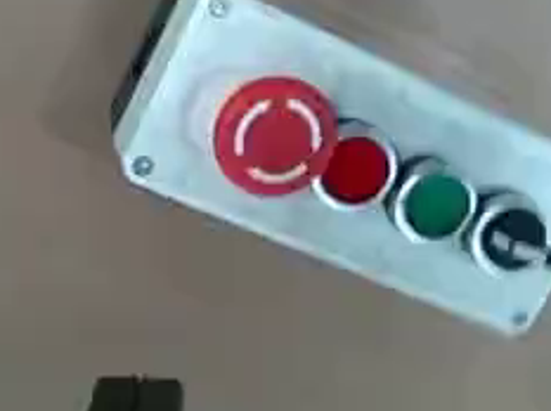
Question: Determine whether the large red button @ (273, 131) is wider than 1 in.
a) Yes
b) No
Answer: a

Question: How far into the scene is the large red button @ (273, 131), counting from the camera?
a) 17.7 in
b) 11.2 in
c) 27.9 in
Answer: b

